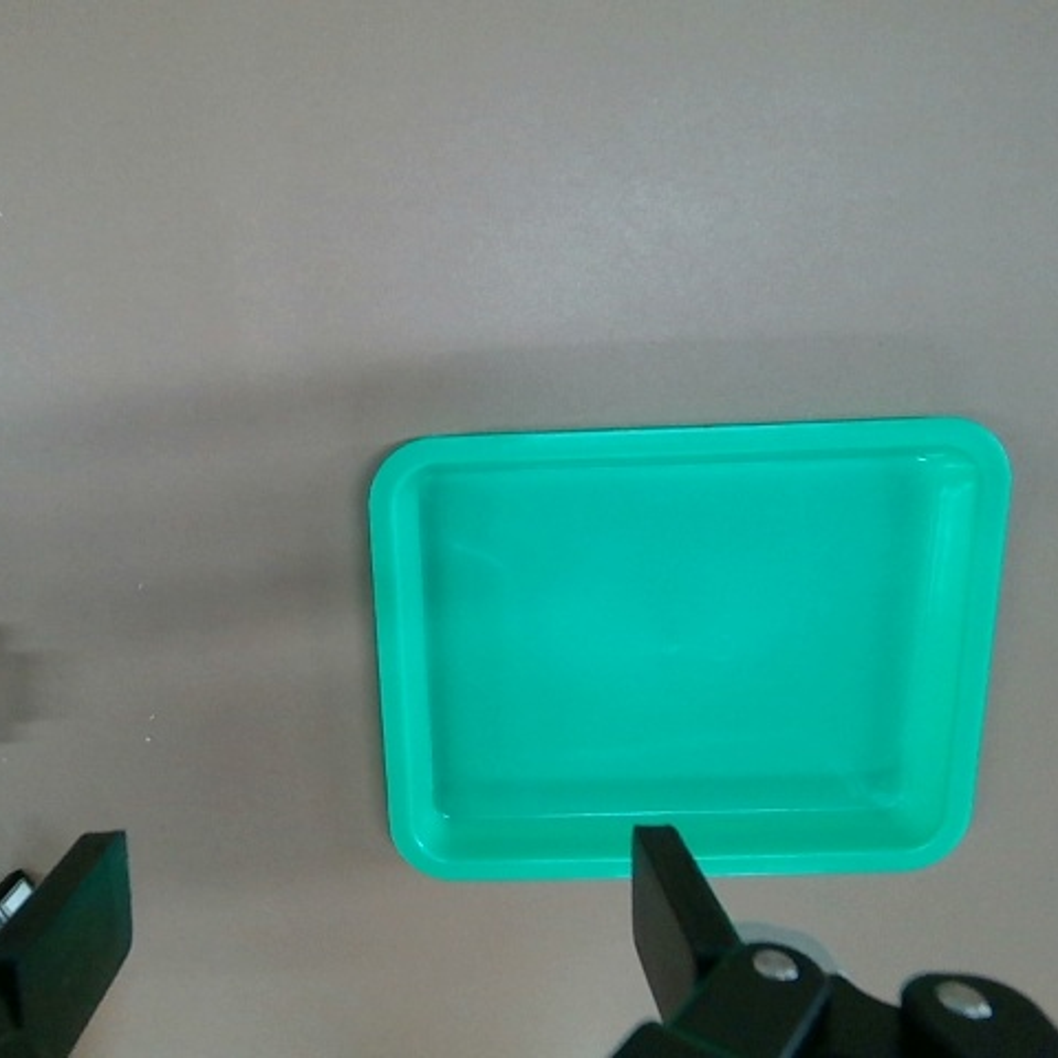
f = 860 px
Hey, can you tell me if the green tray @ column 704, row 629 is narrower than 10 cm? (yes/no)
No.
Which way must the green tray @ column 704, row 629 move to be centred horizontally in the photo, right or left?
Left.
